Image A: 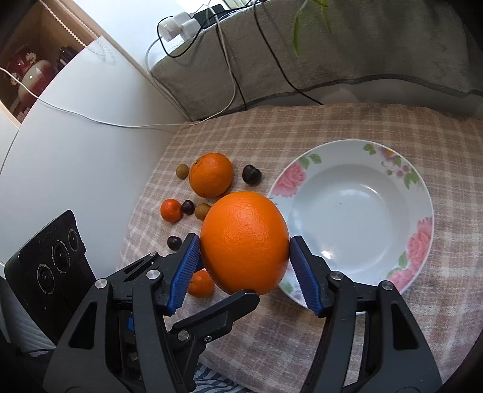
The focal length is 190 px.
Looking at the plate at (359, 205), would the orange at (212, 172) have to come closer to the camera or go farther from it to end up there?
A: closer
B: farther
A
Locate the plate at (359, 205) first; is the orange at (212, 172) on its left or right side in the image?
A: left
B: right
A
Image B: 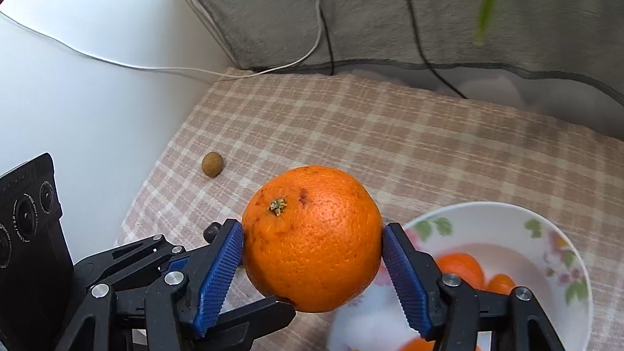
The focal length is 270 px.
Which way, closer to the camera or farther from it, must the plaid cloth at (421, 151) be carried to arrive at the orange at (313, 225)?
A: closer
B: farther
A
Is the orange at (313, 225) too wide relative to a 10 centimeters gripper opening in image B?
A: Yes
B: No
B
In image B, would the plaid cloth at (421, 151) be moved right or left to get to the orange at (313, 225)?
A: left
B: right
A
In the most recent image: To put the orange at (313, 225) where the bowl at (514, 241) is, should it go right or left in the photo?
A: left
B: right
B
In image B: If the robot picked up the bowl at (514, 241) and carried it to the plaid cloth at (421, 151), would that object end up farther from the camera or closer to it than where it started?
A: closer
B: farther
B
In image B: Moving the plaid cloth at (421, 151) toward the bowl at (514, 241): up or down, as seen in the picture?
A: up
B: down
B
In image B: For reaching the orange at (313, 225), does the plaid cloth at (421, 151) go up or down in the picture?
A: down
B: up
A
